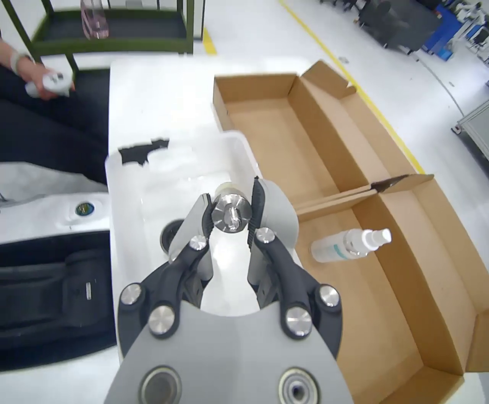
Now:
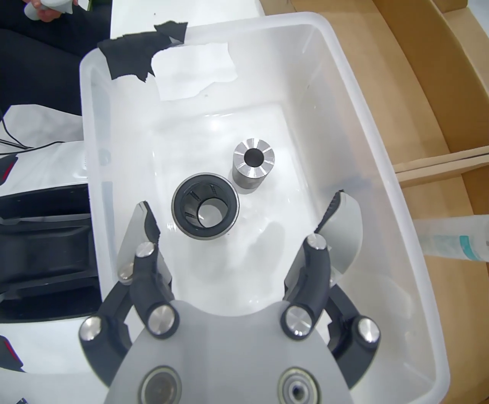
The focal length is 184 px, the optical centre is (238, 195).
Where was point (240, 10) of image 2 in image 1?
[201, 110]
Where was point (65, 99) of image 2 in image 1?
[56, 159]
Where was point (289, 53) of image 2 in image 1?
[227, 148]
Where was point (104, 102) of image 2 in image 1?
[118, 178]
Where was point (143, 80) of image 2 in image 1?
[141, 164]
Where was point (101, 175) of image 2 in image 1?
[120, 220]
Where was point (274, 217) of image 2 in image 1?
[226, 244]
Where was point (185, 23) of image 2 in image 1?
[168, 140]
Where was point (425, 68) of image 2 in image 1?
[319, 143]
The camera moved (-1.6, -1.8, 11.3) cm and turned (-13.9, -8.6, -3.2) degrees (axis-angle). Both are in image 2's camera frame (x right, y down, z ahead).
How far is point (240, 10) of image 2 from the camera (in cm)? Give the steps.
Match in image 1: (201, 110)
Lens distortion: too large to triangulate
Estimated depth ≈ 26.2 cm
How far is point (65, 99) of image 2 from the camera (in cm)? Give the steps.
Match in image 1: (56, 159)
Lens distortion: too large to triangulate
Estimated depth ≈ 44.2 cm
